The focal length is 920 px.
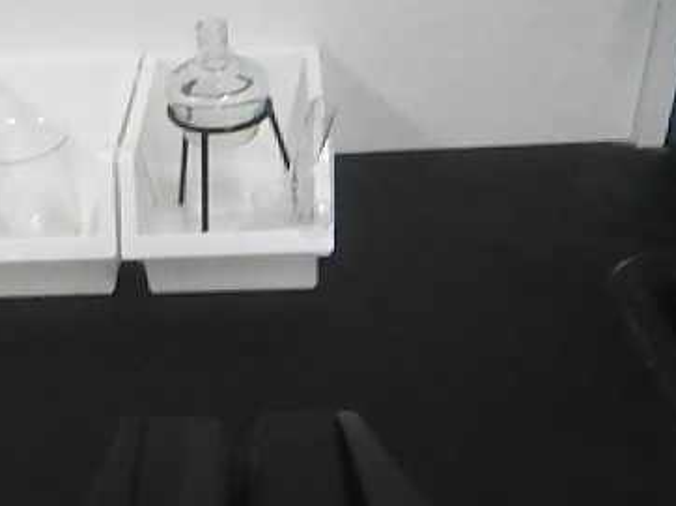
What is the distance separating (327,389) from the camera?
62.6 cm

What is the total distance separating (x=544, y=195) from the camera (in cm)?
82.1

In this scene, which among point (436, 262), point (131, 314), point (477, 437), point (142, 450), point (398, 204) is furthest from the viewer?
point (398, 204)

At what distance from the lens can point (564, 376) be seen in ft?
2.101

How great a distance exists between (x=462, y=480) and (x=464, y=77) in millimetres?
411

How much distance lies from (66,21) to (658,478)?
0.584m

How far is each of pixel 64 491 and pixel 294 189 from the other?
30.5 cm

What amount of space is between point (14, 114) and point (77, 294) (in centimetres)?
20.0

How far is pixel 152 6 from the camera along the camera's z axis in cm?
78.7

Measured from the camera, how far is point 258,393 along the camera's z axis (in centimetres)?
62.1

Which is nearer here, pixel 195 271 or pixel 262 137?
pixel 195 271

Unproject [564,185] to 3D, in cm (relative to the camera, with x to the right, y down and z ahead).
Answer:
(19.6, -5.9, 83.2)

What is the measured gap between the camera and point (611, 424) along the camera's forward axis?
60.5 centimetres

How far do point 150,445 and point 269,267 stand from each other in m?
0.584

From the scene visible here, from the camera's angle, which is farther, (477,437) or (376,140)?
(376,140)

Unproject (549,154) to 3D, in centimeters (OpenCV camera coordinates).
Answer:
(19.4, -9.2, 87.7)

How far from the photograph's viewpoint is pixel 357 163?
2.848ft

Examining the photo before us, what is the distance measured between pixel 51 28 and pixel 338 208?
299 millimetres

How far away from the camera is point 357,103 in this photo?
85.8 cm

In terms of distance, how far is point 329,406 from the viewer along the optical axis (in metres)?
0.610

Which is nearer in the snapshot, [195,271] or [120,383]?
[120,383]

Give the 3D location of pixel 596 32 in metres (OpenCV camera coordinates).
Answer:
(0.224, -0.193, 0.835)

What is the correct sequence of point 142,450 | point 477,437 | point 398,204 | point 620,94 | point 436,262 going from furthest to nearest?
point 620,94, point 398,204, point 436,262, point 477,437, point 142,450
